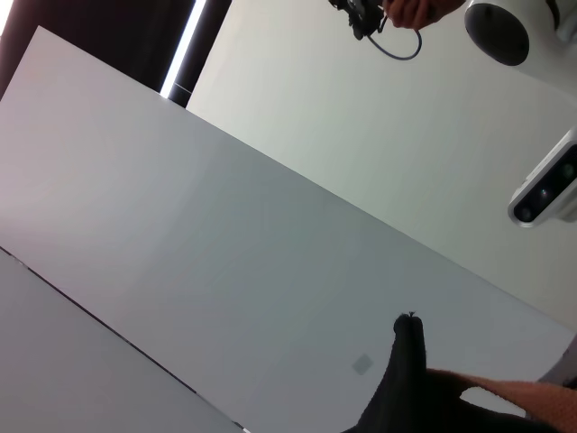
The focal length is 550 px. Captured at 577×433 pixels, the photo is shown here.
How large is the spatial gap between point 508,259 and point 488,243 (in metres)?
0.11

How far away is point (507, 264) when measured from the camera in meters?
2.52

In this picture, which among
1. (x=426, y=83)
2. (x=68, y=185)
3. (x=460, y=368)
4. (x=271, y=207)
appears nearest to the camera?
(x=460, y=368)

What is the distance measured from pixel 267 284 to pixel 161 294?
191mm

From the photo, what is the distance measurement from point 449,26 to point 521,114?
21.61 inches

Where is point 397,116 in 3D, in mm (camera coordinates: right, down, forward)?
(571, -510, 2747)

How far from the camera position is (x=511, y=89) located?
2.56 m

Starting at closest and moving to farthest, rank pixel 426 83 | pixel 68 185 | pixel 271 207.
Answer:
pixel 271 207 → pixel 68 185 → pixel 426 83

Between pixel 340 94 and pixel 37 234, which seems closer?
pixel 37 234

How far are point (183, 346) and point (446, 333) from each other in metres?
0.42

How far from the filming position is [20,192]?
3.433 feet

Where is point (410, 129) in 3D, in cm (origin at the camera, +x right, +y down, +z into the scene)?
(63.2, -44.3, 271.9)

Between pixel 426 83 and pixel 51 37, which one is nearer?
pixel 51 37

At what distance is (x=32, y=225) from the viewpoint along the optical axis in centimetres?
103.1

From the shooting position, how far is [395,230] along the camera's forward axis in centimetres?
83.7

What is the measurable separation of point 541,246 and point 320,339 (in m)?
1.96

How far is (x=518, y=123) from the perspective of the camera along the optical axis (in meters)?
2.54

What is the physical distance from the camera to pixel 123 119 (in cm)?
99.2

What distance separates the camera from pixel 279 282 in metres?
0.88

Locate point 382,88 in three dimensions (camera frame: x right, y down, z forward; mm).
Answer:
(505, -658, 2783)

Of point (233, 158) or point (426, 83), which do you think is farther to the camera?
point (426, 83)

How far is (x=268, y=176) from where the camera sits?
2.956 feet

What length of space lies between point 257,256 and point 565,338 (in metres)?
0.46
